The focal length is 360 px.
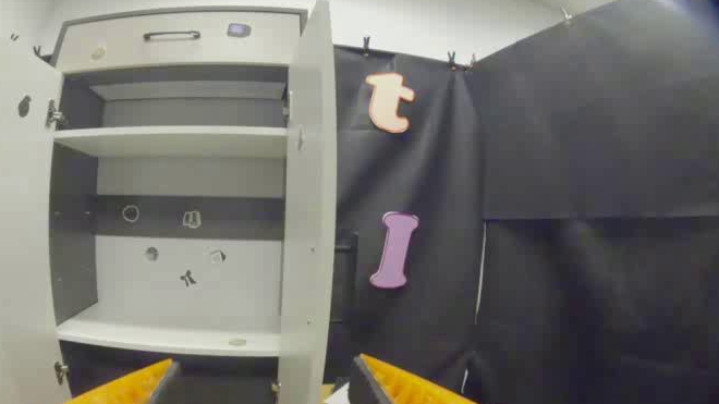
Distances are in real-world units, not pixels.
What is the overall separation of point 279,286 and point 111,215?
499mm

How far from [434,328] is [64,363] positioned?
1.183 metres

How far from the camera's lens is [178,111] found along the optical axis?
0.766 m

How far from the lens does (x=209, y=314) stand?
783 mm

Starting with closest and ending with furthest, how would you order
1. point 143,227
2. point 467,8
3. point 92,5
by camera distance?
point 143,227 < point 92,5 < point 467,8

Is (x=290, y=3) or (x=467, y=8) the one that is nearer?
(x=290, y=3)

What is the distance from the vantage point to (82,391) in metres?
0.455

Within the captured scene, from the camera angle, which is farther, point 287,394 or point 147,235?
point 147,235

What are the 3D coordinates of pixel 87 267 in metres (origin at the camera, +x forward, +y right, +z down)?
(0.628, -0.646, 0.175)

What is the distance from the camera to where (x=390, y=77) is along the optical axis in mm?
1313

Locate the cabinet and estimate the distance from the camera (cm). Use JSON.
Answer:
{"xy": [173, 186], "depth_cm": 78.7}

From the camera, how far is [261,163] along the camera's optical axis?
0.870m

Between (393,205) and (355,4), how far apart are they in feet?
3.552

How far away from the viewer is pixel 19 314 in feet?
1.016

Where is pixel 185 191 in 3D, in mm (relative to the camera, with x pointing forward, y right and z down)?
(797, -438, -37)

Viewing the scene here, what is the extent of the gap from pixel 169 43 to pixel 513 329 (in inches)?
52.86

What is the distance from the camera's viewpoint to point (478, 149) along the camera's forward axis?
1.316 m

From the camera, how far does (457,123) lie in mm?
1326
